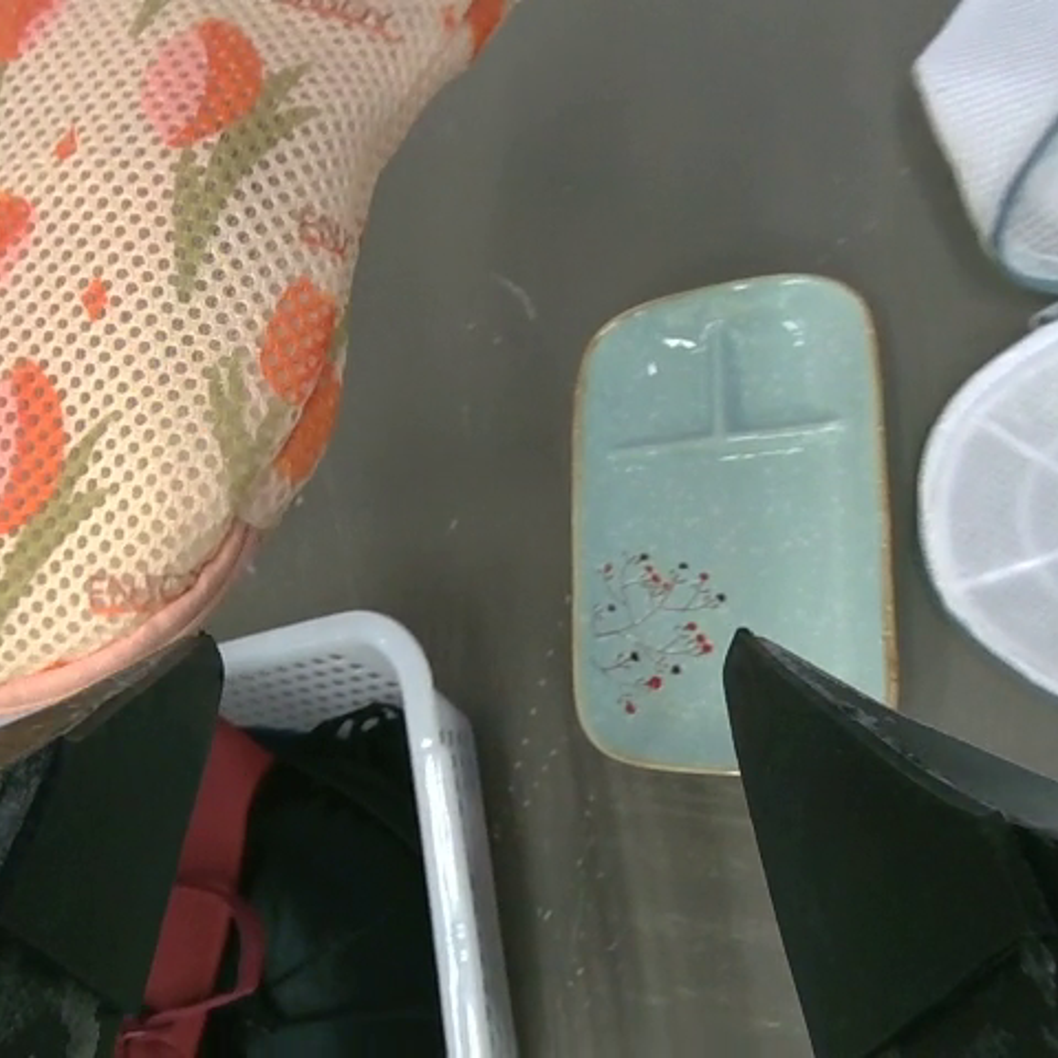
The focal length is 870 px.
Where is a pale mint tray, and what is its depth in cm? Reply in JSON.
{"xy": [726, 435], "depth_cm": 40.0}
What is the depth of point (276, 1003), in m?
0.340
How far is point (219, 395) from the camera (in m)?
0.147
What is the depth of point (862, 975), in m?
0.095
